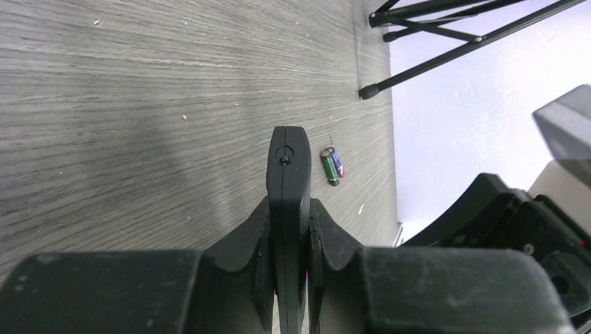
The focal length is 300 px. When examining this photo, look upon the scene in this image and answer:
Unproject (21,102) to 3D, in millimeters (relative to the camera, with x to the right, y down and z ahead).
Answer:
(-90, -21, 98)

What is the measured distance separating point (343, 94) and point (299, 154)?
0.980 feet

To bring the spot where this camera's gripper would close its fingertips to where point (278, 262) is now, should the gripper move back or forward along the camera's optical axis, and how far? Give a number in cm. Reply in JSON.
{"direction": "back", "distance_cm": 4.6}

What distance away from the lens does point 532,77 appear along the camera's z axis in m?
0.564

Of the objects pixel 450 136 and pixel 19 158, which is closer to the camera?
pixel 19 158

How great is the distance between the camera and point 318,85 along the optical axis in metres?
0.310

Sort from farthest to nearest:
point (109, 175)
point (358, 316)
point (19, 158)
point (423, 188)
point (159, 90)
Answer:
point (423, 188)
point (159, 90)
point (109, 175)
point (19, 158)
point (358, 316)

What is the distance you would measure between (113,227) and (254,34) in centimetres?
15.5

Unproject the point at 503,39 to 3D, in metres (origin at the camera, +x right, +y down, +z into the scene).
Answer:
(0.397, -0.245, 0.569)

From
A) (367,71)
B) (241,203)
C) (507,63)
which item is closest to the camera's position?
(241,203)

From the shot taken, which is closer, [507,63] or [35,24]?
[35,24]

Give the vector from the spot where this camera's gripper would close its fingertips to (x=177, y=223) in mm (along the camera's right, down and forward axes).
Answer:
(-57, 10, 3)

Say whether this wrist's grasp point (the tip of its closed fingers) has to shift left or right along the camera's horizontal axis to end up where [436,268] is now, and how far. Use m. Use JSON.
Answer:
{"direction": "right", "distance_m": 0.019}

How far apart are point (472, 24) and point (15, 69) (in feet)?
2.290

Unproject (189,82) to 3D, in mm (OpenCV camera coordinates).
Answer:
(-57, -46, 161)

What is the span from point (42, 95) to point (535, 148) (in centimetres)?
74.1

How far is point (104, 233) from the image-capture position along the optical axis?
0.121 metres

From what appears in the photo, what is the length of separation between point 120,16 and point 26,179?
0.076 meters

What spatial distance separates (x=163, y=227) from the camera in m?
0.146

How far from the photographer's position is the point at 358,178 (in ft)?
1.420

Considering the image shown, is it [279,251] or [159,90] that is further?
[159,90]

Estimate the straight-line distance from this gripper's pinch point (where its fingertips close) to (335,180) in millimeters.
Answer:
185

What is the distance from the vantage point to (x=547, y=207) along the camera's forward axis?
0.156 metres

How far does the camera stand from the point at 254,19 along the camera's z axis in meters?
0.212

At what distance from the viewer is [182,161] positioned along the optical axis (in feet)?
0.512

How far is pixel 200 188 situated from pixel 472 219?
0.511ft

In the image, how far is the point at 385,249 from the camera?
35mm
